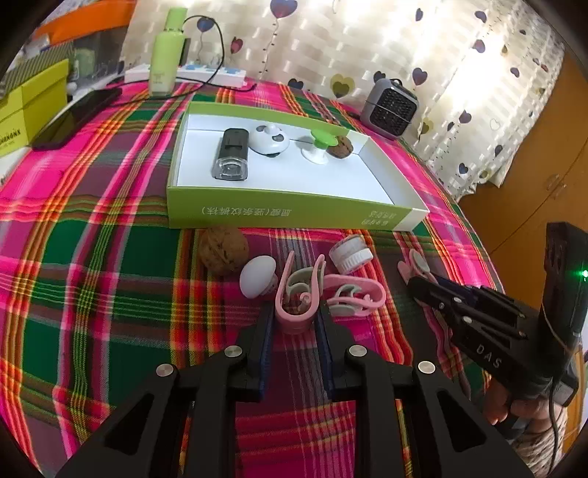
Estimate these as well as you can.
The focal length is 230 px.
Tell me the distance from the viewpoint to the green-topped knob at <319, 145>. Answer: 22.9 cm
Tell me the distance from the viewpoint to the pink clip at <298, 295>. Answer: 12.1 cm
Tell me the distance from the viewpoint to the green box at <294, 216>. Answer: 15.8 cm
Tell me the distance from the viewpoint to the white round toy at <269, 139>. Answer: 20.8 cm
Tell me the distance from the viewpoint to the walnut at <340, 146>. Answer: 25.2 cm
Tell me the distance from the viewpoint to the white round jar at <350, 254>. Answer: 14.9 cm
